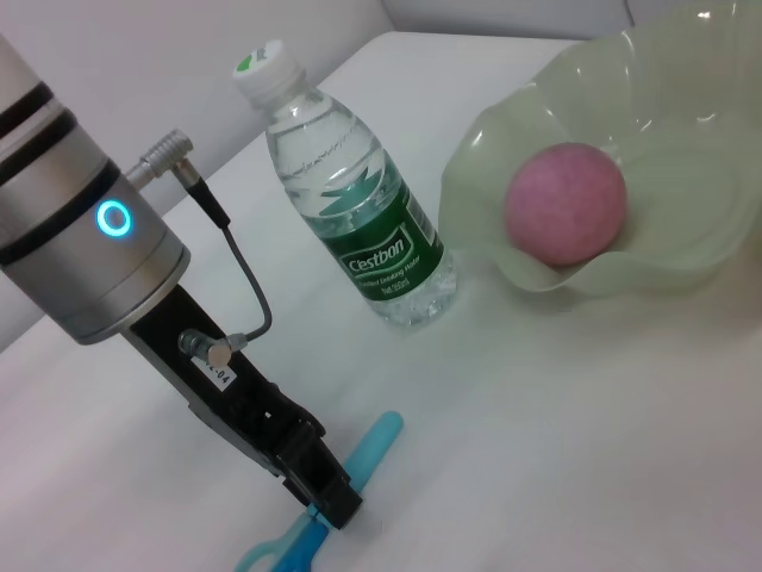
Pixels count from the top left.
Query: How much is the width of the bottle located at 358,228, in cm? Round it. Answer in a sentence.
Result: A grasp on the bottle located at 358,228 requires a jaw opening of about 6 centimetres.
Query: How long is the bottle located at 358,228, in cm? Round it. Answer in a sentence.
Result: Measured end to end, the bottle located at 358,228 is approximately 18 centimetres.
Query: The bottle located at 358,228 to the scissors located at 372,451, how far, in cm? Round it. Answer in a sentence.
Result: The Euclidean distance from the bottle located at 358,228 to the scissors located at 372,451 measures 12 centimetres.
